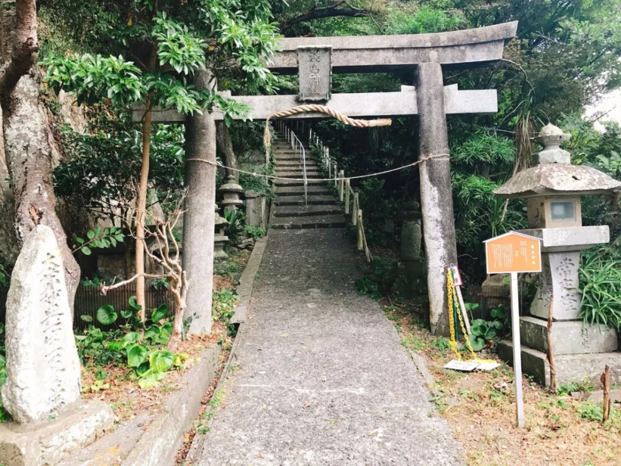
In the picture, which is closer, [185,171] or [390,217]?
[185,171]

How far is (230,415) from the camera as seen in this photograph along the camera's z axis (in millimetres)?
3875

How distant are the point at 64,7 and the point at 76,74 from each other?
1.63 metres

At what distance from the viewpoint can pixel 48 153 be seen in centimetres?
435

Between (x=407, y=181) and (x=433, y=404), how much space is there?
7535 millimetres

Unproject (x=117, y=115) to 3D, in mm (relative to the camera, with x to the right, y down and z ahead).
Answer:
(-3700, -2258, 7535)

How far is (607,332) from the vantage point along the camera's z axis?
15.5 feet

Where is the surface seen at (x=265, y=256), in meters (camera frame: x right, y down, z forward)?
(-1.08, 0.56, 9.42)

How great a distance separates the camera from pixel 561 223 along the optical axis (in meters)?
4.82

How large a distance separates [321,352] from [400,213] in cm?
665

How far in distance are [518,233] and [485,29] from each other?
3342mm

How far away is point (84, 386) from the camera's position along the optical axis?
12.1ft

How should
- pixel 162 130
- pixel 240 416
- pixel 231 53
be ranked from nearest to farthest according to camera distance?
1. pixel 240 416
2. pixel 231 53
3. pixel 162 130

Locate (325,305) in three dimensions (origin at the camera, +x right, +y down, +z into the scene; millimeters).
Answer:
(264, 1255, 6812)

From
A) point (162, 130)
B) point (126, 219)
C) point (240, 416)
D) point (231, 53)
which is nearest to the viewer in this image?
point (240, 416)

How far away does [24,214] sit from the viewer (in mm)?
4066

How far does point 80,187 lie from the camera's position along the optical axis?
5934 millimetres

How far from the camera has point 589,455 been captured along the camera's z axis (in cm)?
332

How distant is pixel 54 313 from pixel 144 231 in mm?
2516

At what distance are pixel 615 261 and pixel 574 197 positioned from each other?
1.06 m

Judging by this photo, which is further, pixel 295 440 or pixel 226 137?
pixel 226 137

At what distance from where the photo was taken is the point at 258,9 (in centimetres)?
500

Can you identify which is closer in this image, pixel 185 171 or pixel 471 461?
pixel 471 461
